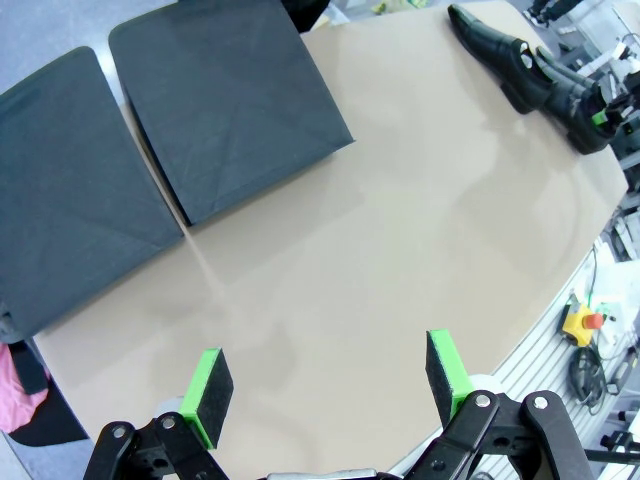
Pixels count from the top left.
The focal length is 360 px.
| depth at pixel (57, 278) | 293 millimeters |
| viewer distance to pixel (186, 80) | 345 millimeters |
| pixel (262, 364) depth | 405 millimeters |
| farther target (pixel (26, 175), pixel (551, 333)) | Pixel (551, 333) |
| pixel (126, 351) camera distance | 364 millimeters |
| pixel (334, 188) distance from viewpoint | 473 millimeters |
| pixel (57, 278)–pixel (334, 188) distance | 350 millimeters |
